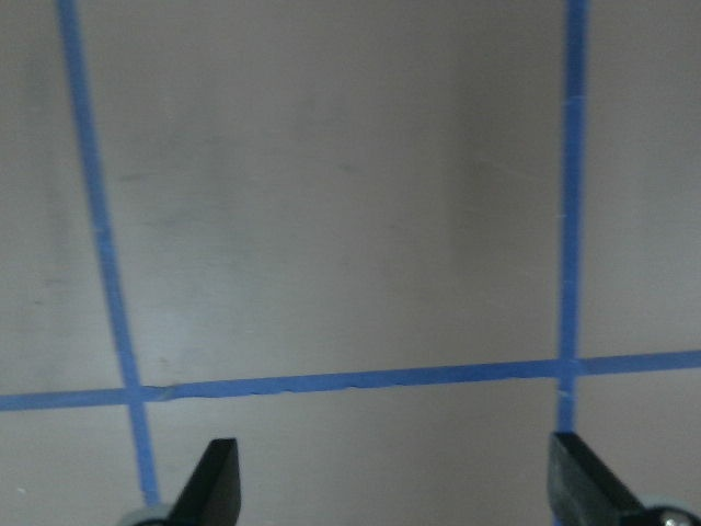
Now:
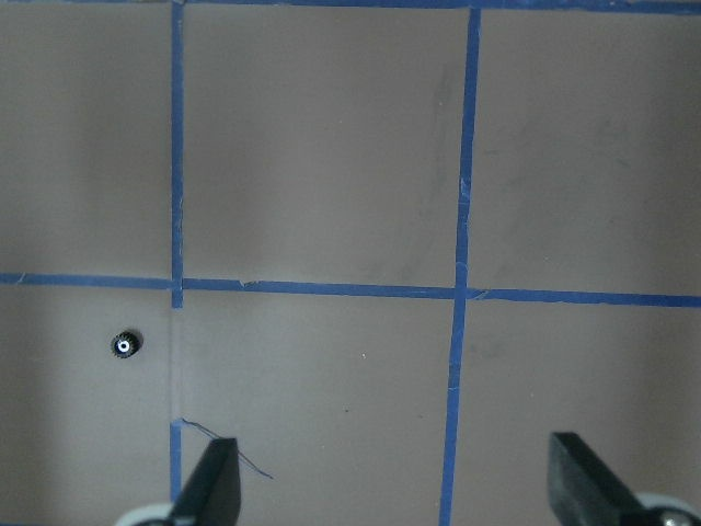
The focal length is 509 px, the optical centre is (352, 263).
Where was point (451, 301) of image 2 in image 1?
[124, 407]
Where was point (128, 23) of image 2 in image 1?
out of view
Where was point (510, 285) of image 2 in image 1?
[206, 376]
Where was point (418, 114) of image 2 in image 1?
[6, 130]
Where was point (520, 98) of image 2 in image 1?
[158, 83]
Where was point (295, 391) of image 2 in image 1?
out of view
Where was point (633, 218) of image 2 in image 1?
[375, 257]
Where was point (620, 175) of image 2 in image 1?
[343, 191]
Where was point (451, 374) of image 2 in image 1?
[149, 507]
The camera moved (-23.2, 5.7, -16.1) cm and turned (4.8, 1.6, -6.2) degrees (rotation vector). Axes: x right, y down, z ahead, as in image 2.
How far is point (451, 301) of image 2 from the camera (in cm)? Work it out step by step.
Same point in image 1: (124, 407)
Lens distortion: small
Without the rotation = (124, 407) rotated by (-4.8, -1.6, 6.2) degrees = (83, 429)
Parallax in x = 83 - 451 = -368 px
Pixels from centre = 83 - 352 = -269 px
Depth = (focal length * move right - pixels from centre * move ahead) / parallax = (509 * (-23.2) - (-269) * (-16.1)) / (-368) = (-11808.8 - 4330.9) / (-368) = -16139.7 / (-368) = 43.9 cm
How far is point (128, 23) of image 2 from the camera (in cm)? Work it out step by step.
Same point in image 1: out of view, so can't triangulate
Estimated depth: about 41.8 cm
